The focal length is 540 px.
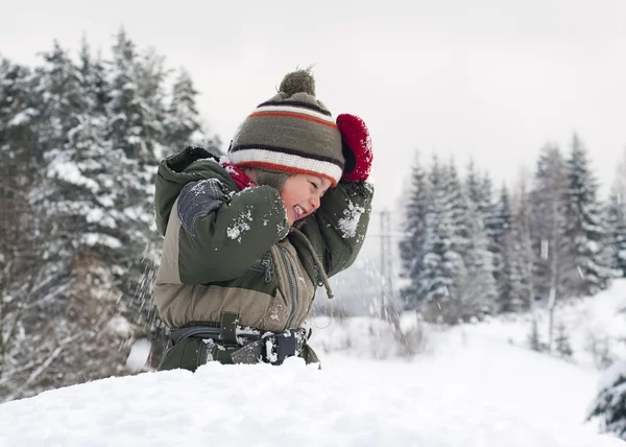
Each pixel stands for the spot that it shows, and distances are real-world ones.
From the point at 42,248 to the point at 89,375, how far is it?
3.10 metres

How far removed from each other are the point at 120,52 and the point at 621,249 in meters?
35.2

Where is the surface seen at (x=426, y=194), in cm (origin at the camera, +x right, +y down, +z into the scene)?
(747, -189, 3550)

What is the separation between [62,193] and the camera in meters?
18.0

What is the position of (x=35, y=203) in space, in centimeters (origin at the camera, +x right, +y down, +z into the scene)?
(-805, -59, 1563)

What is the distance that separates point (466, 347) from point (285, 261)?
2489 centimetres

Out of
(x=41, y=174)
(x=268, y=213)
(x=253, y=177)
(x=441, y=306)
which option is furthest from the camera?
(x=441, y=306)

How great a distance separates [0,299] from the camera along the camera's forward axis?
1083 centimetres

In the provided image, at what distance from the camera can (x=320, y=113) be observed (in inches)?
91.0

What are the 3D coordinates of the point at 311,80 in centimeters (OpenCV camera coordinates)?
(-1, -64, 244)

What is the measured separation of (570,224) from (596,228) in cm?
162

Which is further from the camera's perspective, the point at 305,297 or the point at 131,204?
the point at 131,204

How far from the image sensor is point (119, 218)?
18.3 metres

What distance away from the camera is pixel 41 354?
1170cm

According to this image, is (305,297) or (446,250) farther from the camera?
(446,250)

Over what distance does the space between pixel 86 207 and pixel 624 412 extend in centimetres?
1707

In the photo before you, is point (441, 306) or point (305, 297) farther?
point (441, 306)

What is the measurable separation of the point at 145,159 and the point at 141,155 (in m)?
0.21

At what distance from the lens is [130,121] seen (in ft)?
65.4

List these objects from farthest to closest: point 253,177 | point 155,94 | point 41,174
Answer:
point 155,94 → point 41,174 → point 253,177

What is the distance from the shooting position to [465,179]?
4009 cm

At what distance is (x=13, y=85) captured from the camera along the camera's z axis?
23688 millimetres

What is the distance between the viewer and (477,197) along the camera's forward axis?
3959cm
